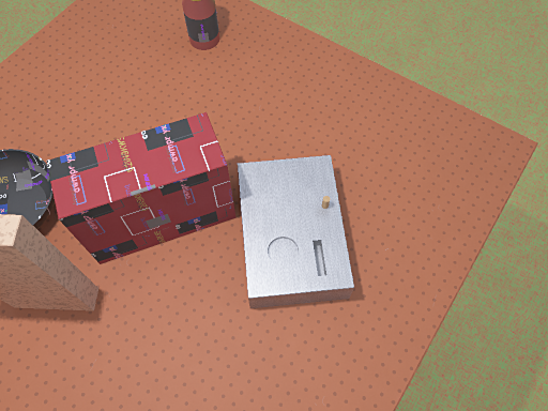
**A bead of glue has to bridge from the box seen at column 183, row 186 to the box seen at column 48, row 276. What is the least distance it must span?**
Approximately 0.027m

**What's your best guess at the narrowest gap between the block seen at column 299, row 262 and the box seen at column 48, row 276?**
Approximately 0.162m

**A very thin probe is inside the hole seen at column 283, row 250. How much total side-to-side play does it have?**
Approximately 0.032m

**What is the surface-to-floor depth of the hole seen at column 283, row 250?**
Approximately 0.005m

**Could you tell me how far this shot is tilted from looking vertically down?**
Approximately 26°

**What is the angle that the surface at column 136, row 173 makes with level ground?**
Approximately 0°

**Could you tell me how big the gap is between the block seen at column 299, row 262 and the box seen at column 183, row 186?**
Approximately 0.007m

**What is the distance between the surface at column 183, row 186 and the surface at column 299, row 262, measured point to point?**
Approximately 0.141m

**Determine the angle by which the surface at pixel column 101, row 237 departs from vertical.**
Approximately 0°

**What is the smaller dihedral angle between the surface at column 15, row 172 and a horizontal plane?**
Approximately 43°

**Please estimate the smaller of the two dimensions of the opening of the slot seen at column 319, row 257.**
Approximately 0.009m

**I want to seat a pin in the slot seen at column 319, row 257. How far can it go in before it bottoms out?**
Approximately 0.016m

